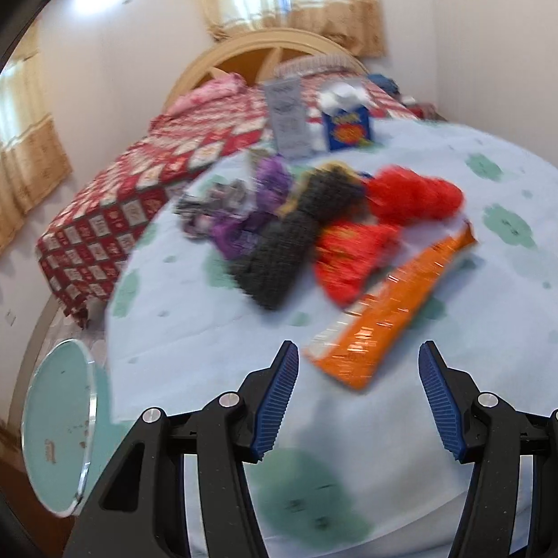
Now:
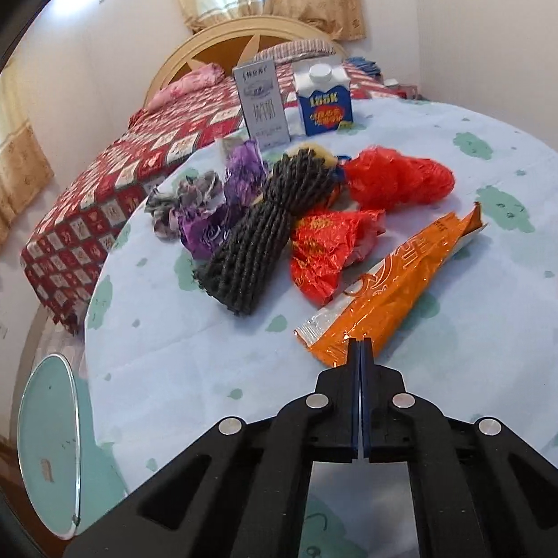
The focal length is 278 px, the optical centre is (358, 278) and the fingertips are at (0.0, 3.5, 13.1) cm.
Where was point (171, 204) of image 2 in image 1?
[199, 208]
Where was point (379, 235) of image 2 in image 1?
[395, 246]
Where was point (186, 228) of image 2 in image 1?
[218, 230]
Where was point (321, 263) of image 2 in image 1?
[346, 268]
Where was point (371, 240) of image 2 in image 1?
[389, 251]
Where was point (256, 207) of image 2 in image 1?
[290, 216]
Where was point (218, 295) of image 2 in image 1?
[250, 290]
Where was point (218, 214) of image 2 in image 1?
[248, 220]
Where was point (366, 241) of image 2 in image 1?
[385, 251]
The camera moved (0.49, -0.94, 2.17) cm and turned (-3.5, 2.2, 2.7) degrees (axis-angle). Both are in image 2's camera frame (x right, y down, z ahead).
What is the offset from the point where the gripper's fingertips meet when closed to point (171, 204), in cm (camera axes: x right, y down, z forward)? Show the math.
Match in image 1: (199, 208)
Lens distortion: too large to triangulate
Depth ≈ 24.2 cm
Right of the camera ≈ -20.2 cm
Down from the camera ≈ -8.0 cm
Offset = (right, down, depth) - fingertips = (-20.2, -8.0, 24.2) - (0.0, 3.5, 13.1) = (-20.2, -11.5, 11.1) cm
Between the fingers? no
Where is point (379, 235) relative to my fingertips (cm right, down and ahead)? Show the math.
Match in image 1: (395, 246)
Lens distortion: small
With the camera's turn undone = (395, 246) rotated by (3.5, -2.2, -2.7) degrees = (383, 227)
Shift in y = 227 - 235 = -8 px, too small to triangulate
Depth ≈ 18.8 cm
Right of the camera = (x - centre x) × depth / focal length = (379 - 358) × 18.8 / 278 = 1.4 cm
Down from the camera = (y - centre y) × depth / focal length = (235 - 278) × 18.8 / 278 = -2.9 cm
Offset = (right, down, depth) - fingertips = (1.4, -2.9, 18.8) - (0.0, 3.5, 13.1) = (1.4, -6.4, 5.7) cm
Between the fingers? no
